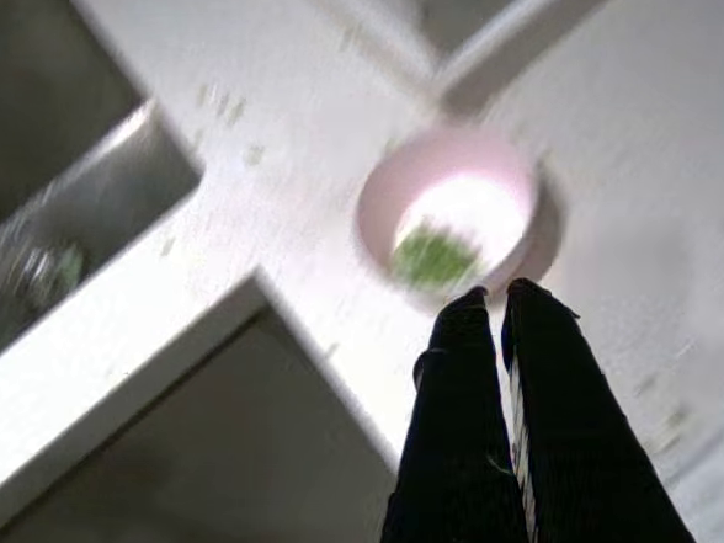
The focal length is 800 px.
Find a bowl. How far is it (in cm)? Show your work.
Location: (450, 203)
Edges: (357, 213), (534, 213)
Span in the image = 534 − 357 = 177 px
Real span ≈ 11.5 cm
Distance from the camera = focal length × real span / span in the image = 800 × 11.5 / 177 = 52.0 cm
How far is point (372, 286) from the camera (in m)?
0.55
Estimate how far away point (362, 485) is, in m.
0.97
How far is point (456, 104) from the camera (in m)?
0.55
